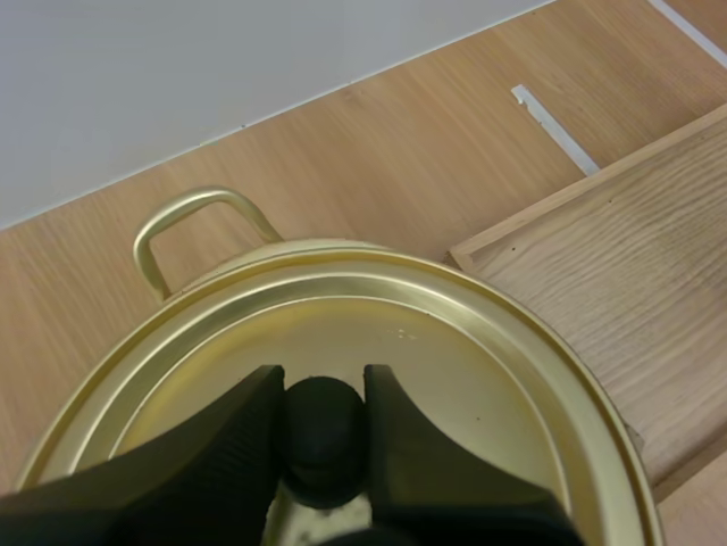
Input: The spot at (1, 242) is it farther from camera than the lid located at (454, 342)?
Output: yep
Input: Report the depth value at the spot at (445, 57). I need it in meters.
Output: around 0.332 m
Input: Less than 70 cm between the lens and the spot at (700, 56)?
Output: yep
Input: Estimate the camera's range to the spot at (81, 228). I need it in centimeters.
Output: around 26.4 cm
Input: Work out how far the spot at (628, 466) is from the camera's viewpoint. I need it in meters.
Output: around 0.143 m
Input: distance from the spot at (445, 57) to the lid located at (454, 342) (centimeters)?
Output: around 25.4 cm
